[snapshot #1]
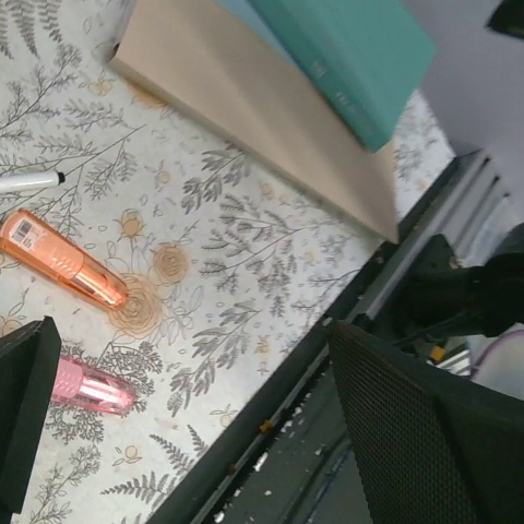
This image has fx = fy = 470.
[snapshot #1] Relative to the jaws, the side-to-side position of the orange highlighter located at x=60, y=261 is 78 mm to the left.
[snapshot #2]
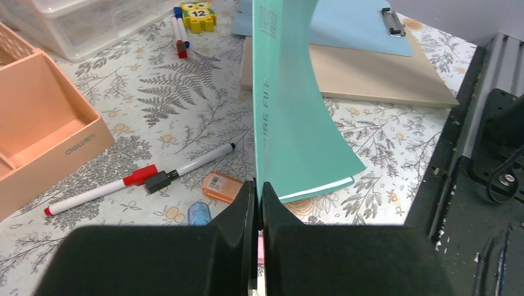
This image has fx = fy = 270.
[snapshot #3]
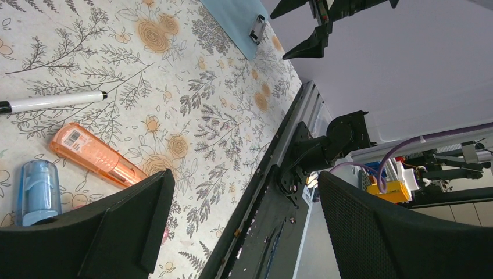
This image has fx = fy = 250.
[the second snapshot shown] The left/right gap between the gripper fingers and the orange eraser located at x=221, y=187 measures 40 mm to the left.
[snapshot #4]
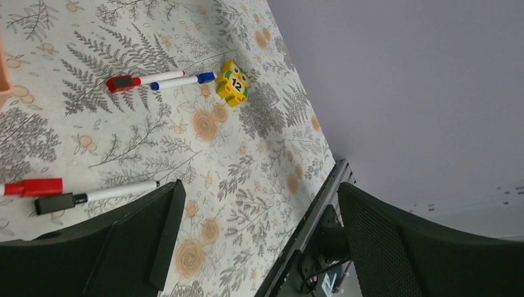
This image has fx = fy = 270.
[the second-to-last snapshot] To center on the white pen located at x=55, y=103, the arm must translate left.
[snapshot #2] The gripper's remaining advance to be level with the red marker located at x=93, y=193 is 52 mm.
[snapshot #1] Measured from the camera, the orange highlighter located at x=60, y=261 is 274 mm away.
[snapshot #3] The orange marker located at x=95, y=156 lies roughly 137 mm from the fingertips.
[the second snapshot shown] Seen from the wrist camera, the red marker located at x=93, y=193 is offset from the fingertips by 164 mm to the left.
